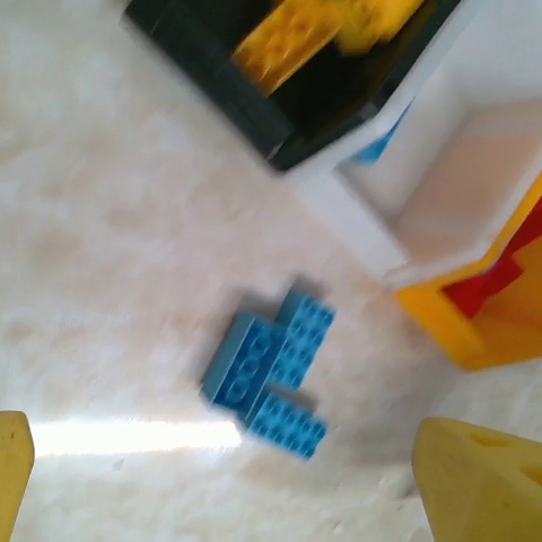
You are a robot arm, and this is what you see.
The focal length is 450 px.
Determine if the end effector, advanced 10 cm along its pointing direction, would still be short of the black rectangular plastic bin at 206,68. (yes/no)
yes
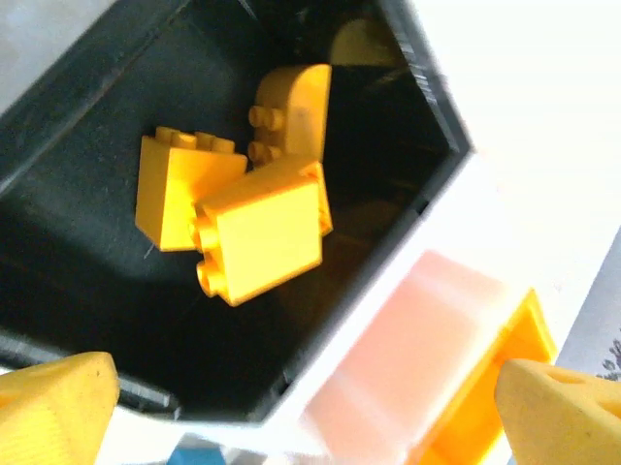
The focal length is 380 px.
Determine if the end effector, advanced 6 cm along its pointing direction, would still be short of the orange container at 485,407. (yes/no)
yes
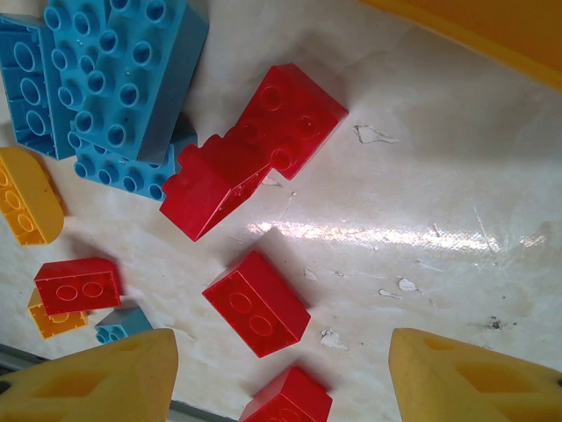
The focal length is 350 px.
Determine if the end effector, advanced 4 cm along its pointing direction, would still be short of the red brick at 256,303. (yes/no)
yes
